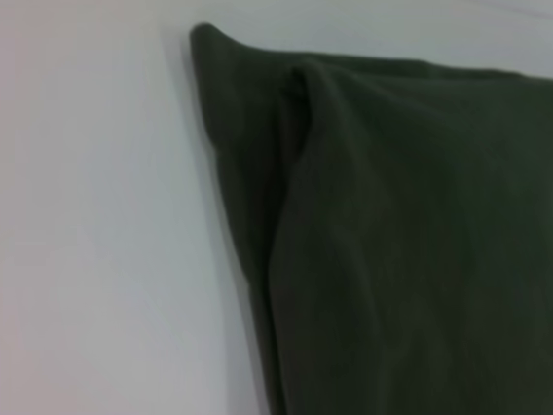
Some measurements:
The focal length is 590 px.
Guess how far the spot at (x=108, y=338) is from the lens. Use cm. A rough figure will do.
roughly 20 cm

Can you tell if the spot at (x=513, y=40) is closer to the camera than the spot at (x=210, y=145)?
no

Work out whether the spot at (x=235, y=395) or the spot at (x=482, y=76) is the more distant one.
the spot at (x=482, y=76)

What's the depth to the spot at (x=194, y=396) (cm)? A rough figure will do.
roughly 20 cm

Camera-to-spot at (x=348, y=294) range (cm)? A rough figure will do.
roughly 22 cm

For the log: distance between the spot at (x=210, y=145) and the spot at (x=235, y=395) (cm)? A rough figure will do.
roughly 11 cm

